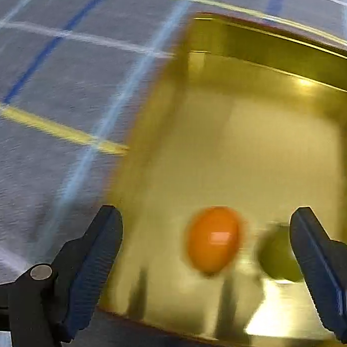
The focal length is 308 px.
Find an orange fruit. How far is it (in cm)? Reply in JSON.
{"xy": [214, 240], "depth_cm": 16.2}
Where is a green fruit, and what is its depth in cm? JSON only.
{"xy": [276, 257], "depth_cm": 16.2}
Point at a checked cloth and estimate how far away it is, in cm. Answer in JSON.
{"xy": [28, 52], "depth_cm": 27.5}
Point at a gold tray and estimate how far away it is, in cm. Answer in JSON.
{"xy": [254, 102], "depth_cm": 26.1}
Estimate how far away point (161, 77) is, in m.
0.204
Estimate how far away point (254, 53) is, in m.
0.274
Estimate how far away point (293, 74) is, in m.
0.283
